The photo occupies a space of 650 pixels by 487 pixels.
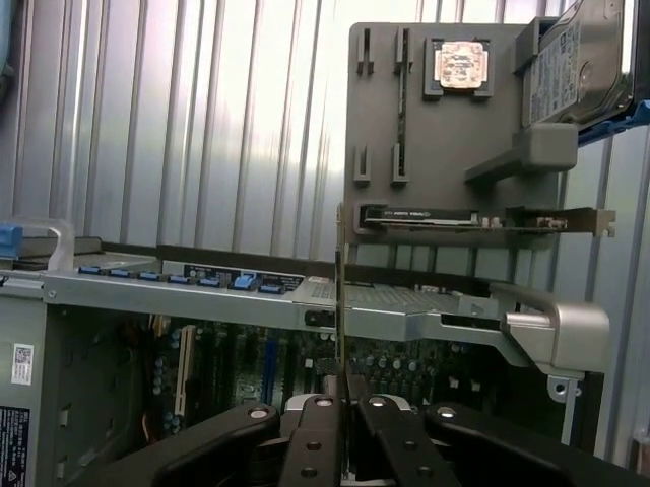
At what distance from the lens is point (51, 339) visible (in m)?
0.255

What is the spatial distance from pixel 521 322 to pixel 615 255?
234mm

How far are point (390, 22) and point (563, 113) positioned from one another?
0.186 m

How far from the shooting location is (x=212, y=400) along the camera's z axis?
0.393m

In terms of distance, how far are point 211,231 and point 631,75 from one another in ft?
1.164

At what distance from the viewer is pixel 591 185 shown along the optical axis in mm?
393

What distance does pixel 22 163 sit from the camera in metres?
0.411

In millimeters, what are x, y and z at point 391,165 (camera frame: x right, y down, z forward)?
(65, -80, 387)

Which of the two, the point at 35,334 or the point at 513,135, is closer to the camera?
the point at 35,334

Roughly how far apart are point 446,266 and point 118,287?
0.294 m

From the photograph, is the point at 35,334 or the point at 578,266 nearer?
the point at 35,334

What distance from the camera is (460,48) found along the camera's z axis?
1.221ft

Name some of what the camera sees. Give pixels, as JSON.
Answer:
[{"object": "ram", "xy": [340, 294]}]

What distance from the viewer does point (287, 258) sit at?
1.284ft

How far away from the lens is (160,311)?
0.241 metres

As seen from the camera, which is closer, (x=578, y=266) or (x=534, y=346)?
(x=534, y=346)

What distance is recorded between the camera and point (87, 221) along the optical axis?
412 mm

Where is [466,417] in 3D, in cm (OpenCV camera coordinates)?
(3.6, 4.2, 9.9)
